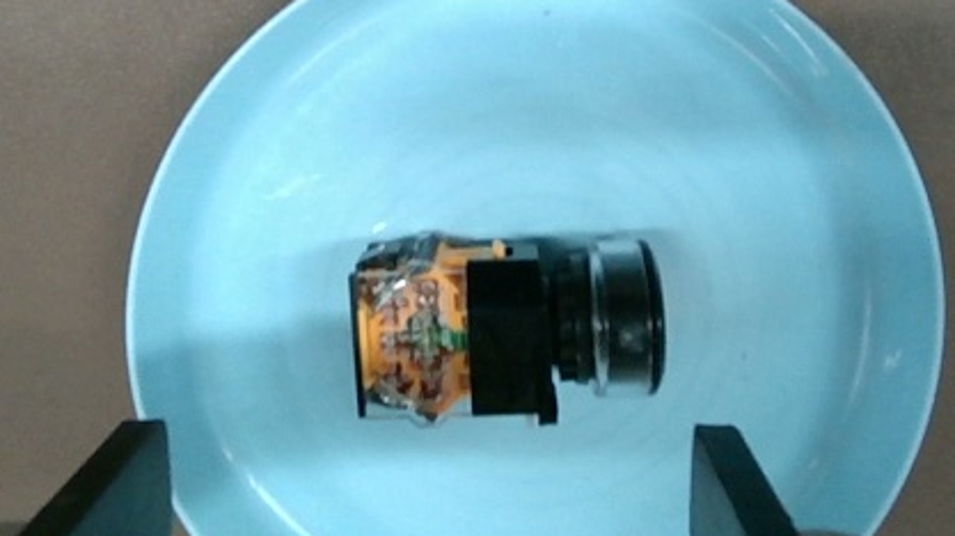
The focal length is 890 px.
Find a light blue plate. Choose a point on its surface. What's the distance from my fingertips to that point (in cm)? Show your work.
Where the fingertips would meet: pixel (430, 474), depth ≈ 16.4 cm
Light blue plate: pixel (521, 76), depth ≈ 20.7 cm
Ahead = object depth - fingertip depth = 20.7 - 16.4 = 4.3 cm
Right of the fingertips ≈ 1.8 cm
Down from the fingertips ≈ -7.7 cm
Distance = √(ahead² + right² + down²) = √(4.3² + 1.8² + (-7.7)²) = 9.0 cm
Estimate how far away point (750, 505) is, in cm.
12.3
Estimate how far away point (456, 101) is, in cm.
20.7
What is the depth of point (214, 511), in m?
0.209
